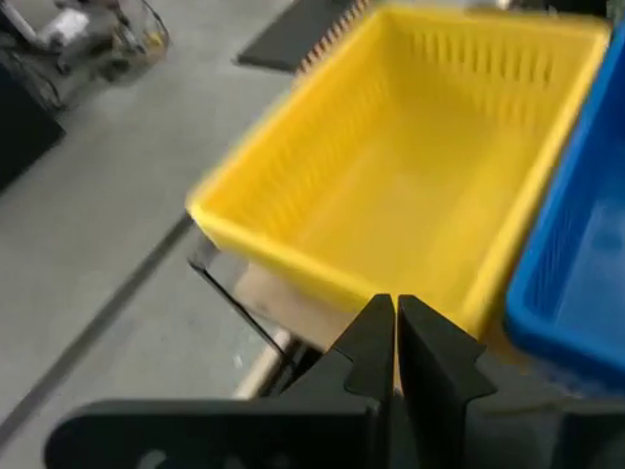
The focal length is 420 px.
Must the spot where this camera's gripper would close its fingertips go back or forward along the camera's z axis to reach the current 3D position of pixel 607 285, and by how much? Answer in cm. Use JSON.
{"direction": "forward", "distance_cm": 5.5}

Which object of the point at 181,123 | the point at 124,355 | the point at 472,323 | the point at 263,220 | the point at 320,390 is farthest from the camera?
the point at 181,123

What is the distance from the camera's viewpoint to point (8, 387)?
4.899ft

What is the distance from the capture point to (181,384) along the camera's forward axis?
4.295 feet

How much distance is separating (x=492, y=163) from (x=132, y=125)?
2.29 meters

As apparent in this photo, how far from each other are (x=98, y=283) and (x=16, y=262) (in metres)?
0.47

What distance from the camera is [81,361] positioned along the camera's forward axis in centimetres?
147.2

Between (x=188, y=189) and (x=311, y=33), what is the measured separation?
109.5 cm

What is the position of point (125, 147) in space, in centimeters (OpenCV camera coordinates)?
(-89.3, -41.7, 213.1)

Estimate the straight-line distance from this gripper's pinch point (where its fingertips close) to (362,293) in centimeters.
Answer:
4.6

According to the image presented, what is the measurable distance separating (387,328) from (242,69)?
7.722 ft

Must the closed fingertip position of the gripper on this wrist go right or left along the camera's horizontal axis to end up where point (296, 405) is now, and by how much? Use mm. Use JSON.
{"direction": "left", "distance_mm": 23}

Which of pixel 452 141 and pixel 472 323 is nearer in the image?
pixel 472 323

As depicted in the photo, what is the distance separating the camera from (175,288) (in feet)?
5.06

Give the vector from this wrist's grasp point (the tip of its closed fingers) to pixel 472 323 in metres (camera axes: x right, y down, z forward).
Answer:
(0.029, 0.008, 0.020)

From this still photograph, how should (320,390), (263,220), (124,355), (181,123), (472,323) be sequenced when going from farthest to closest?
(181,123), (124,355), (263,220), (472,323), (320,390)

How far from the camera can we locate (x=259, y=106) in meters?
2.02

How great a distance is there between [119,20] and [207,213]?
10.200 ft

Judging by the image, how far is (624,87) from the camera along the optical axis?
0.557 feet

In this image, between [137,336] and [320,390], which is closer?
[320,390]

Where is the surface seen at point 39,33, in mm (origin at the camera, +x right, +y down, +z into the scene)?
(-1710, -1270, 2842)

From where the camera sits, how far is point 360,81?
0.799 feet

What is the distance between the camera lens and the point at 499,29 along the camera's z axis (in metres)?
0.20

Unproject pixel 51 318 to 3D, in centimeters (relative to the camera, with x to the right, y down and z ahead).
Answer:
(-94.3, 30.6, 162.4)

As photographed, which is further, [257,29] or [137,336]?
[257,29]

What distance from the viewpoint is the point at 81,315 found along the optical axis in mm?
1592

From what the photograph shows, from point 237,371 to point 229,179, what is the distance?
118.1 cm
